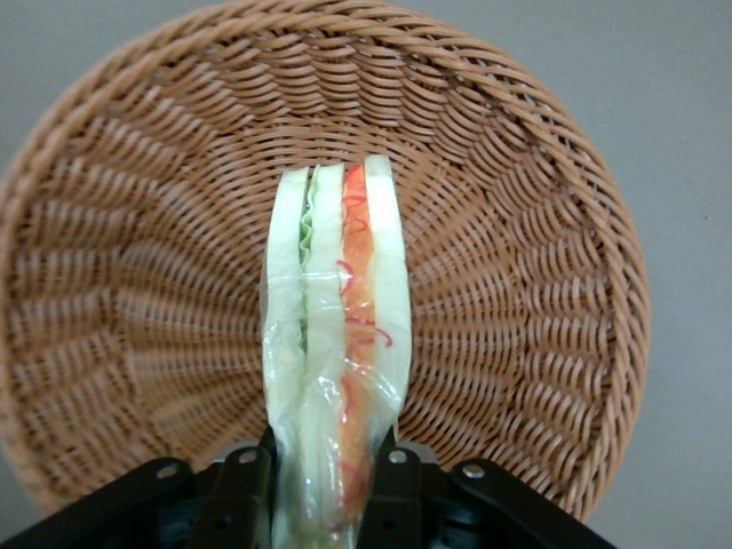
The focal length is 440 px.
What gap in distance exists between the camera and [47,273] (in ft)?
0.67

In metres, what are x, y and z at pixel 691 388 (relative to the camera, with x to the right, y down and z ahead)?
(0.185, 0.062, 0.252)

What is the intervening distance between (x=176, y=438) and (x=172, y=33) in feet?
0.65

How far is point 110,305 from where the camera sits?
23.3 centimetres

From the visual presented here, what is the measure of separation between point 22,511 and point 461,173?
31.8 centimetres

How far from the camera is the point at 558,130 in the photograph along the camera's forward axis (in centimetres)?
17.7

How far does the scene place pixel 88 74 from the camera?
0.18m

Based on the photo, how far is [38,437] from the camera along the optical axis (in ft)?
0.67

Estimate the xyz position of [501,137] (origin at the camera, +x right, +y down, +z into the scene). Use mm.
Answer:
(58, -62, 192)

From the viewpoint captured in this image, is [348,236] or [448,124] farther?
[448,124]

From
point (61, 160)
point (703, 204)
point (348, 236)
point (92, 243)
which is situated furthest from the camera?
point (703, 204)

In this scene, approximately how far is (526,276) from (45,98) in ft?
0.88

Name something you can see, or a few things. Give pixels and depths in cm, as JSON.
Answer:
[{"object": "sandwich", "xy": [339, 343], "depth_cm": 13.8}]

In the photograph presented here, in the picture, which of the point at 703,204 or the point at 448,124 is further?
the point at 703,204

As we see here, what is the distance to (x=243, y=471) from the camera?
11.1 cm

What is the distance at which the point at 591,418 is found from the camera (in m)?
0.20

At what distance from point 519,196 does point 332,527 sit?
158 millimetres

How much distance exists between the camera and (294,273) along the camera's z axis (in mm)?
149
